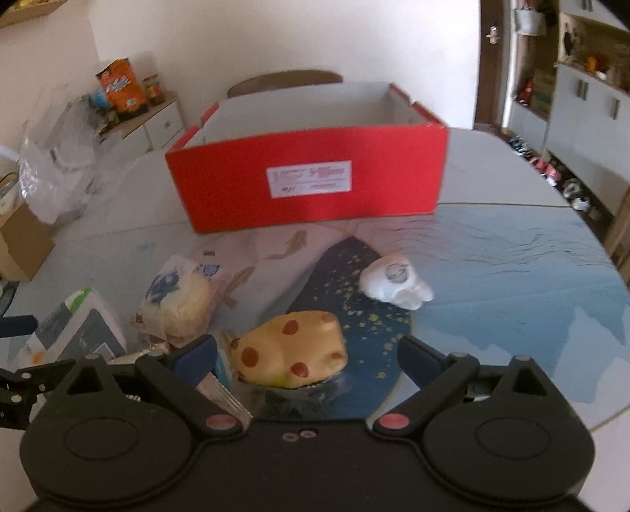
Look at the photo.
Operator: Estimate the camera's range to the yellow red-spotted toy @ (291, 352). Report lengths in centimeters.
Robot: From where the picture was taken, the yellow red-spotted toy @ (291, 352) is about 16.9 centimeters away.
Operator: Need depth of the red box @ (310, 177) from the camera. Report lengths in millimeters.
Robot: Along the camera's viewing axis, the red box @ (310, 177) is 276 millimeters out.
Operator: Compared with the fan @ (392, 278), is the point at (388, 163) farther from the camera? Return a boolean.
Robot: True
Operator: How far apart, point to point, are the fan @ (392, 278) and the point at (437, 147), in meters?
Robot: Straight-line distance, the fan @ (392, 278) to the point at (437, 147): 0.140 meters.
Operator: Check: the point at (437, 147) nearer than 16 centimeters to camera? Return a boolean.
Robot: False
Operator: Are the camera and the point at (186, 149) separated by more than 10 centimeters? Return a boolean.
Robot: True
